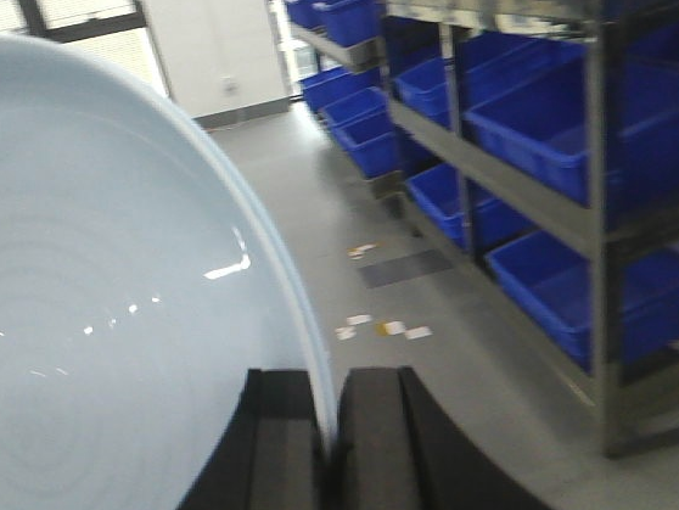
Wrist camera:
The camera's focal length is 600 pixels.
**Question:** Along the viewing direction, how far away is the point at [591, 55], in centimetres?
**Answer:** 101.5 cm from the camera.

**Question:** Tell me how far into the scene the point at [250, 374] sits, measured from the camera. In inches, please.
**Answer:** 4.6 in from the camera.

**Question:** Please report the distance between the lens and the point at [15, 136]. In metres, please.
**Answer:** 0.151 m.

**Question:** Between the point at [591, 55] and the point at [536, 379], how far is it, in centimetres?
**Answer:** The distance is about 90.3 cm.

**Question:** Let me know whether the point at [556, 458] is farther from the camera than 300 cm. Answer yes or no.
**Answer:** no

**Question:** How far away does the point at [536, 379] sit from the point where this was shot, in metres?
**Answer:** The depth is 1.620 m.

